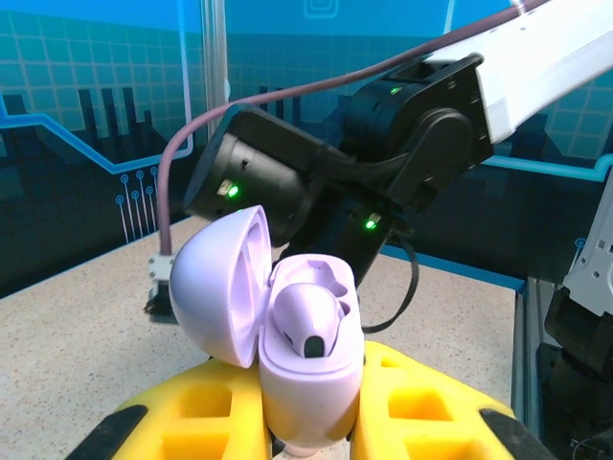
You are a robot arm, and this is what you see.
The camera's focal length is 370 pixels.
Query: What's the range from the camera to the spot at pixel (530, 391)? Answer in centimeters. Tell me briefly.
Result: Looks like 44.8 centimeters.
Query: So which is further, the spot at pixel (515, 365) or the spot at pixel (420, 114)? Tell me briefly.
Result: the spot at pixel (515, 365)
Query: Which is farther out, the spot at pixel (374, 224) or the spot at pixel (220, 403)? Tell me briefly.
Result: The more distant is the spot at pixel (374, 224).
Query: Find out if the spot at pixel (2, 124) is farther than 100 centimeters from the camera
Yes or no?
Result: No.
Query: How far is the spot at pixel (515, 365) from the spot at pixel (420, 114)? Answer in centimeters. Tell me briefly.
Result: approx 44.1 centimeters
